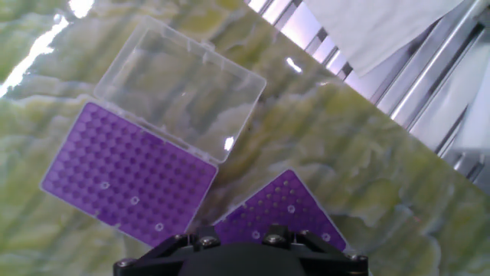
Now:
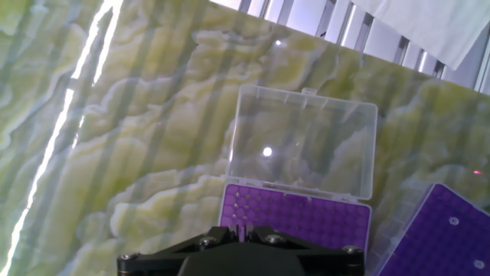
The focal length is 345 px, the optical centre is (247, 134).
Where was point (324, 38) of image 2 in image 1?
[248, 3]
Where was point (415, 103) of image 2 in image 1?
[311, 95]
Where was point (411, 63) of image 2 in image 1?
[321, 57]
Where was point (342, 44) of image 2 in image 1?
[263, 16]
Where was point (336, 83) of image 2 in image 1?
[243, 51]
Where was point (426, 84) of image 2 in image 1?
[327, 81]
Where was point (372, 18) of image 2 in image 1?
[301, 0]
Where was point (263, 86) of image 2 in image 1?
[171, 27]
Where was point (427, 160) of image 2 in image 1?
[302, 152]
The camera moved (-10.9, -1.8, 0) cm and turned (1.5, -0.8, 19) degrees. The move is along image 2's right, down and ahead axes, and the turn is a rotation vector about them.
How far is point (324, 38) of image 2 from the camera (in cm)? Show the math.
Match in image 1: (248, 3)
Lens distortion: small
Without the rotation = (248, 3) rotated by (-1.5, 0.8, -19) degrees = (212, 19)
Parallax in x = 212 − 324 = -112 px
Pixels from centre = 212 − 247 = -35 px
Depth = (focal length × move right − pixels from centre × move ahead) / parallax = (345 × (-10.9) − (-35) × 0) / (-112) = (-3760.5 − 0) / (-112) = -3760.5 / (-112) = 33.6 cm
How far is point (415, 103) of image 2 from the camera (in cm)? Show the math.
Match in image 1: (311, 95)
Lens distortion: small
Without the rotation = (311, 95) rotated by (-1.5, 0.8, -19) degrees = (301, 84)
Parallax in x = 301 − 415 = -114 px
Pixels from centre = 301 − 247 = 54 px
Depth = (focal length × move right − pixels from centre × move ahead) / parallax = (345 × (-10.9) − 54 × 0) / (-114) = (-3760.5 − 0) / (-114) = -3760.5 / (-114) = 33.0 cm
